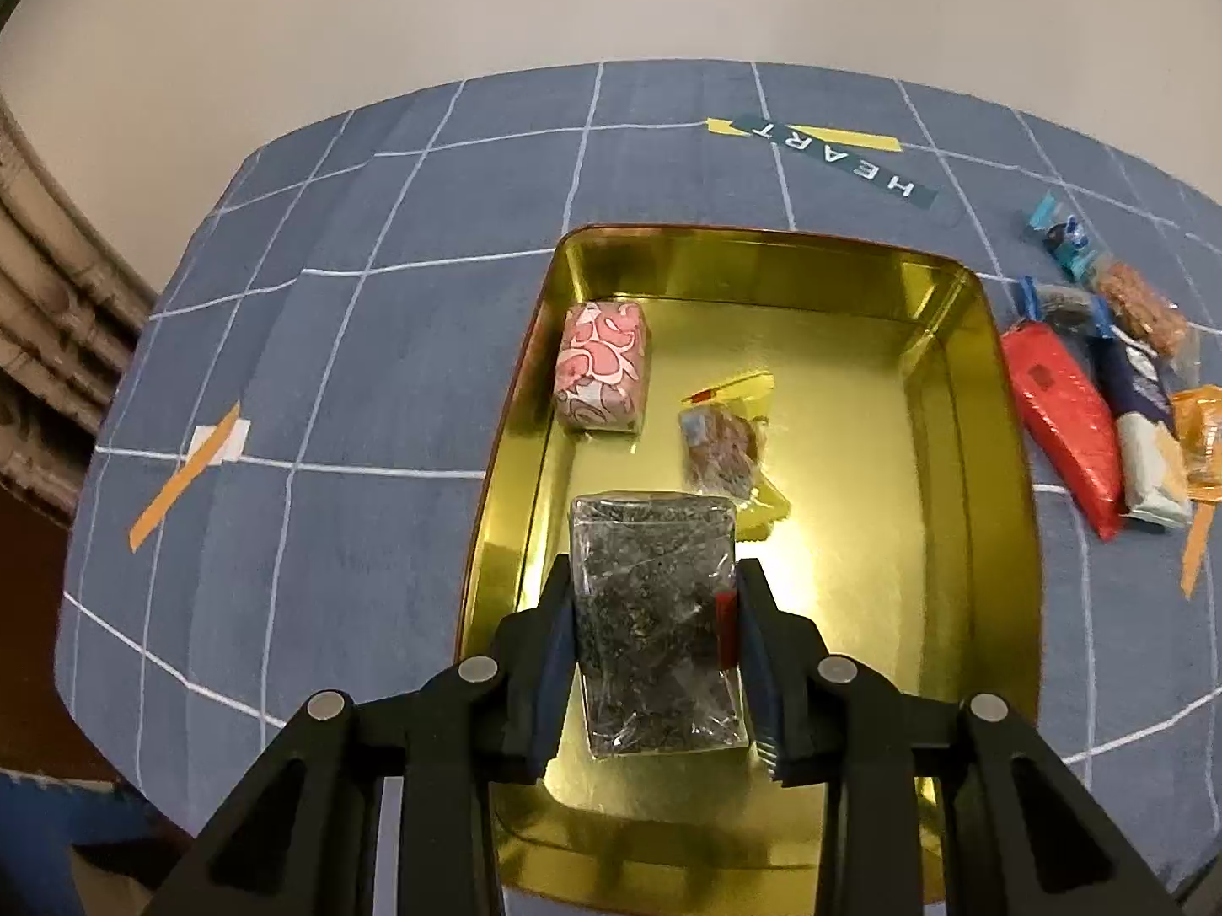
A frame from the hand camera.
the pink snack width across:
3.5 centimetres
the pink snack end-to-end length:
5.2 centimetres
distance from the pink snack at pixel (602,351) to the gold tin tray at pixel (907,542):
14.0 centimetres
